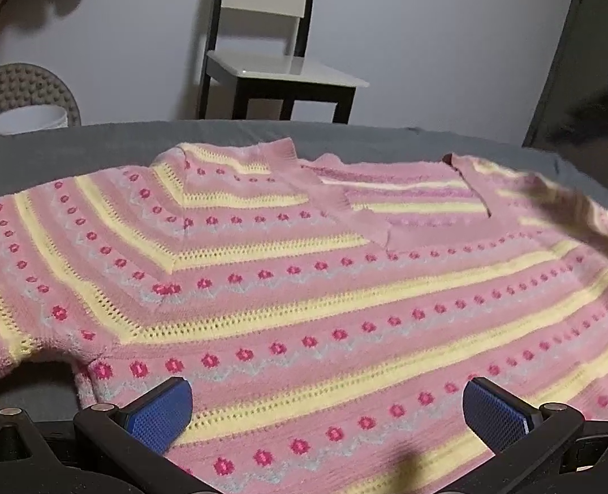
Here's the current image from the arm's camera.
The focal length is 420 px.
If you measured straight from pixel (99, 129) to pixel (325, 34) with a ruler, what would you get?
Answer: 1476 mm
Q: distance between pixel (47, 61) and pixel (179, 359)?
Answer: 1508 mm
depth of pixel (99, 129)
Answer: 361 mm
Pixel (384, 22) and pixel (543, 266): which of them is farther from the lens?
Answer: Pixel (384, 22)
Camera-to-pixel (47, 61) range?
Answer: 1192 mm
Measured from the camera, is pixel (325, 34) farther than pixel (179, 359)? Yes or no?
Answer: Yes
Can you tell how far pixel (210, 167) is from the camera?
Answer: 308 mm
